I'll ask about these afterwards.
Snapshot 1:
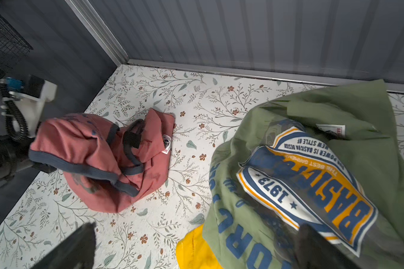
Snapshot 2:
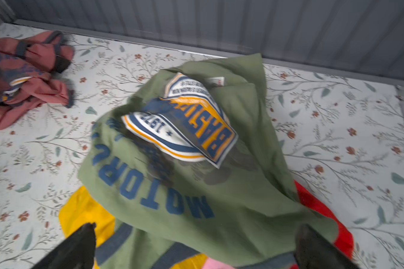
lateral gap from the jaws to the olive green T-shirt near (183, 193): Left: 1.1 centimetres
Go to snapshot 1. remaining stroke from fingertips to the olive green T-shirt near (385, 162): 13.4 centimetres
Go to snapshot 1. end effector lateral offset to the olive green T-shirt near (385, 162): Right: 23.4 centimetres
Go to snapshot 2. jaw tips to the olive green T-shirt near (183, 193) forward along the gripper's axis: 9.7 centimetres
